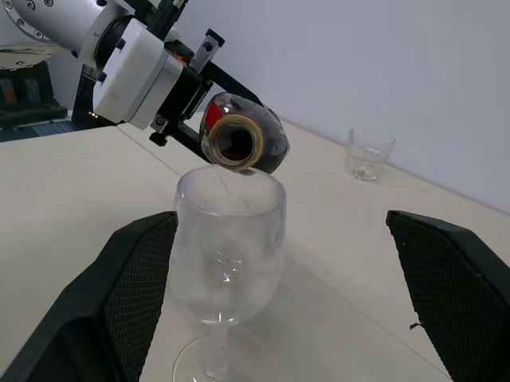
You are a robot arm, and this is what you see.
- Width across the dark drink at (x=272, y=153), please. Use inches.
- 2.1 in
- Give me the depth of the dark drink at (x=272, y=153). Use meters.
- 0.177 m
